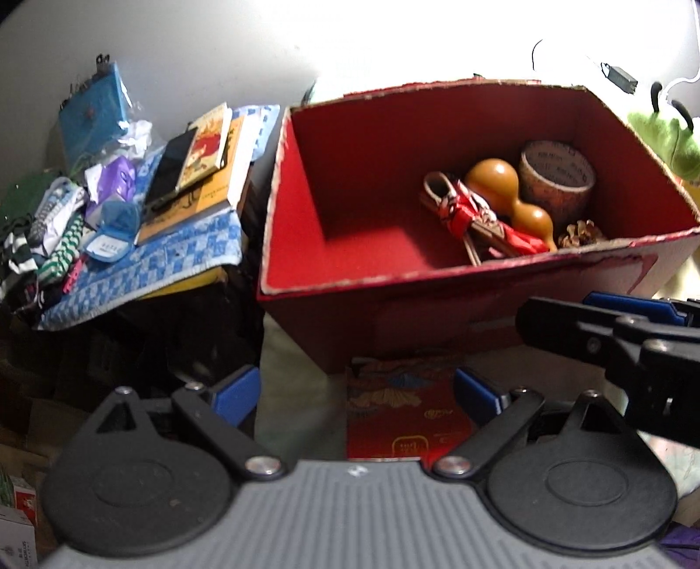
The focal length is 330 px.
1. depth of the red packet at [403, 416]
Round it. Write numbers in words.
eight inches
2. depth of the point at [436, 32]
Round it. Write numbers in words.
nineteen inches
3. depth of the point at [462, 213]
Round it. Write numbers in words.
ten inches
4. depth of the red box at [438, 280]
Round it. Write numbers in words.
six inches
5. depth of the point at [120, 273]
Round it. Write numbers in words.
sixteen inches
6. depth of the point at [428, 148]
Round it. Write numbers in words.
eleven inches
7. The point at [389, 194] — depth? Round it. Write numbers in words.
thirteen inches
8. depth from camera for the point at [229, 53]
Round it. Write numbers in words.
twenty inches
